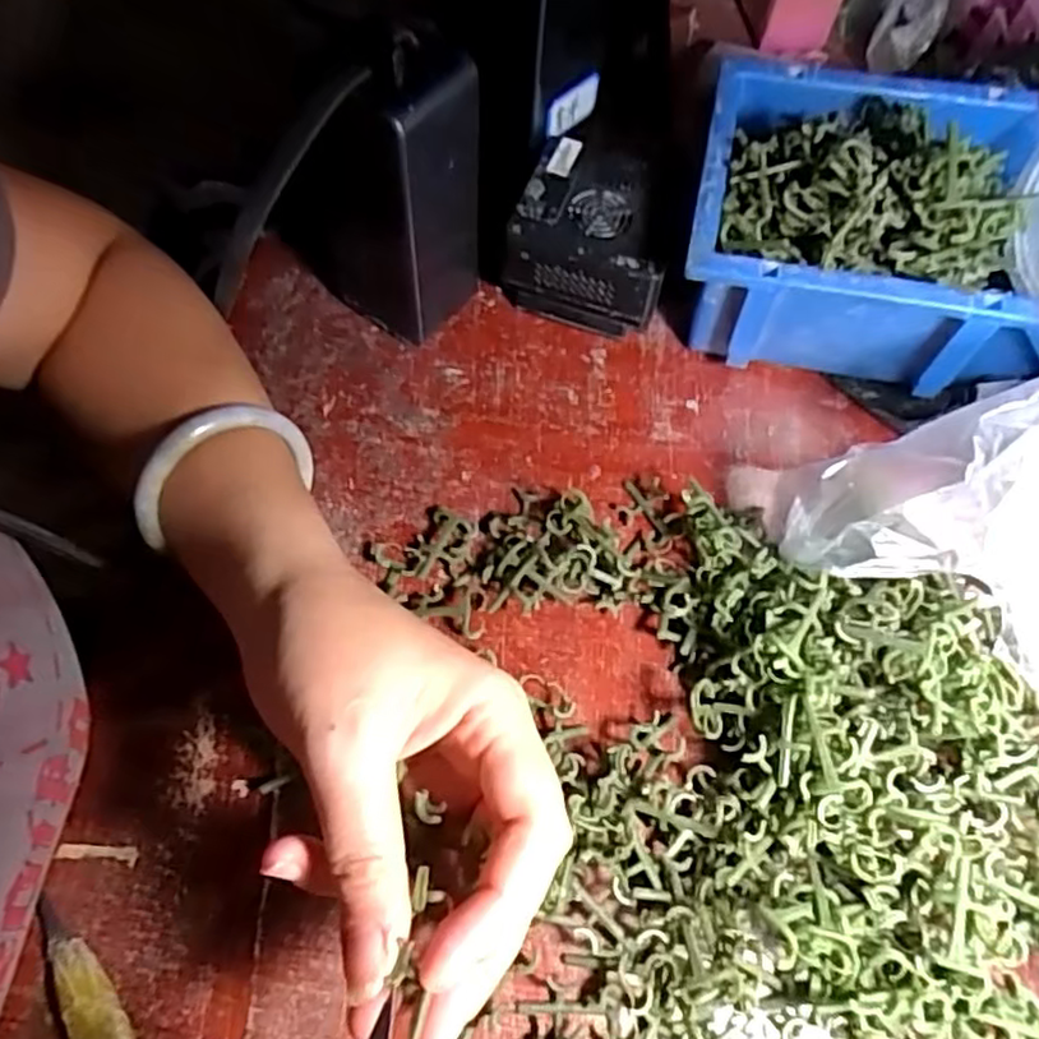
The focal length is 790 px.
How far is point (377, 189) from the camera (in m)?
0.330
